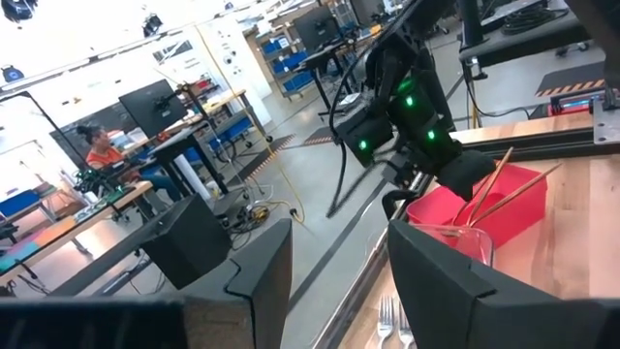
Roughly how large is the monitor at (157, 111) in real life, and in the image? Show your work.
True span ~ 40.0 cm
Edges: (142, 89), (167, 126)
Span in pixels = sqrt((167 - 142)**2 + (126 - 89)**2) = 45 px
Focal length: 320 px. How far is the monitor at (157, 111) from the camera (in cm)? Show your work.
Depth = focal length * true span / span in pixels = 320 * 40.0 / 45 = 284.4 cm
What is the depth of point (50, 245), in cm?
214.3
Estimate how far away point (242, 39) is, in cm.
568.6
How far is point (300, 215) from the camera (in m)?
2.75
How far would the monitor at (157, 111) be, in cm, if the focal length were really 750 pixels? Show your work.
Depth = focal length * true span / span in pixels = 750 * 40.0 / 45 = 666.7 cm
